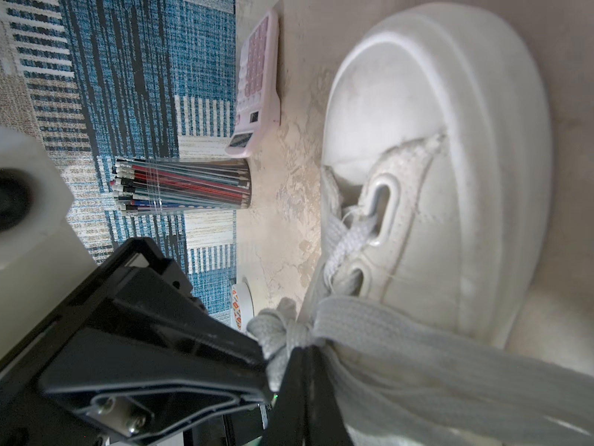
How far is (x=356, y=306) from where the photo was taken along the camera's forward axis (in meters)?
0.087

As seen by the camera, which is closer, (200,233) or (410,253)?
(410,253)

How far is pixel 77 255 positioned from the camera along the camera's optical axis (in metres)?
0.126

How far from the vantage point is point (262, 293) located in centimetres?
43.0

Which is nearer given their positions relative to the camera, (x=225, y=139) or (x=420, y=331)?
(x=420, y=331)

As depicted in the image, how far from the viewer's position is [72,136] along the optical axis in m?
0.446

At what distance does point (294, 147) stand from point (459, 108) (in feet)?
0.670

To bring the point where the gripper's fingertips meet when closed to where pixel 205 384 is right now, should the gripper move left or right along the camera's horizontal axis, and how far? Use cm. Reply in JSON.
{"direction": "left", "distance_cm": 3.7}

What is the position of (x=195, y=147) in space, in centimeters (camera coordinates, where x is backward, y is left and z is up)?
(-53.4, 21.1, 14.9)

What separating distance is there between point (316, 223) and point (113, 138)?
449mm

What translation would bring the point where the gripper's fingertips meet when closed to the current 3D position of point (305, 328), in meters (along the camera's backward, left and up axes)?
(-0.009, -0.001, 0.009)

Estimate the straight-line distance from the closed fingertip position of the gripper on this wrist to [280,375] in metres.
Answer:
0.011

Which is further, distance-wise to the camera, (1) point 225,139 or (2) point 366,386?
(1) point 225,139

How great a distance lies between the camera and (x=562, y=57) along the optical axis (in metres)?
0.078

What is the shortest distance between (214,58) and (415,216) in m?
0.536

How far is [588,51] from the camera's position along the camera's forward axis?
0.073m

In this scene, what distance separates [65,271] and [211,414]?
0.299 feet

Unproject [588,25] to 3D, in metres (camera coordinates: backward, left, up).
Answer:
(-0.072, -0.089, 0.056)

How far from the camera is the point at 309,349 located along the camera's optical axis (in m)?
0.090

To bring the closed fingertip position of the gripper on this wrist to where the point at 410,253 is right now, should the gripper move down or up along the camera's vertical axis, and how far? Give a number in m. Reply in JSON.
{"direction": "up", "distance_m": 0.040}

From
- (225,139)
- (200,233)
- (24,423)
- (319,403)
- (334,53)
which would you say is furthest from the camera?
(200,233)

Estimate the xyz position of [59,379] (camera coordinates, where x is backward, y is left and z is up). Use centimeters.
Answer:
(-9.2, 8.4, -5.2)

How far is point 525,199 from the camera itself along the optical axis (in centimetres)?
7.5

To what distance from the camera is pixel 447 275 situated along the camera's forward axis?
0.077 meters

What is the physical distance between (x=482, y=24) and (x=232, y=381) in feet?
0.476

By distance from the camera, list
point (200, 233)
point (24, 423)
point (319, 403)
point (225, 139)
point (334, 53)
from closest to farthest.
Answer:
point (319, 403)
point (24, 423)
point (334, 53)
point (225, 139)
point (200, 233)

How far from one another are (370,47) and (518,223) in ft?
0.243
